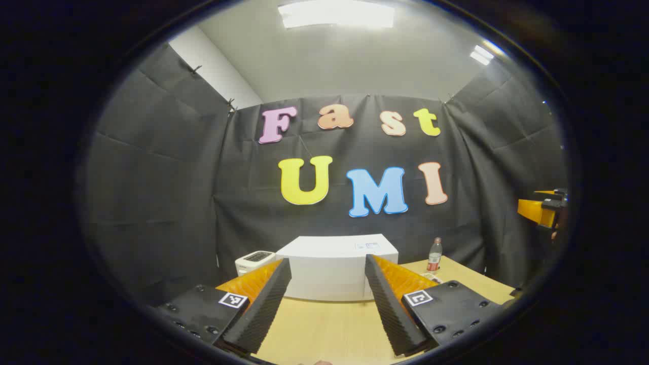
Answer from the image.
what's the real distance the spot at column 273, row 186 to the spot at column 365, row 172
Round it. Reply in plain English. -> Estimated: 62 centimeters.
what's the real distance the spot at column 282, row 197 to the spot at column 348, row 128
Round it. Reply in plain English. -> Estimated: 73 centimeters.
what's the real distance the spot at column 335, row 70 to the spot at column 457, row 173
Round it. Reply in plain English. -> Estimated: 235 centimeters.
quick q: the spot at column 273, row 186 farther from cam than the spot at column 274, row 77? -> no
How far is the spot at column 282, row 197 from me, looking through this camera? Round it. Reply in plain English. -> Roughly 103 centimeters.
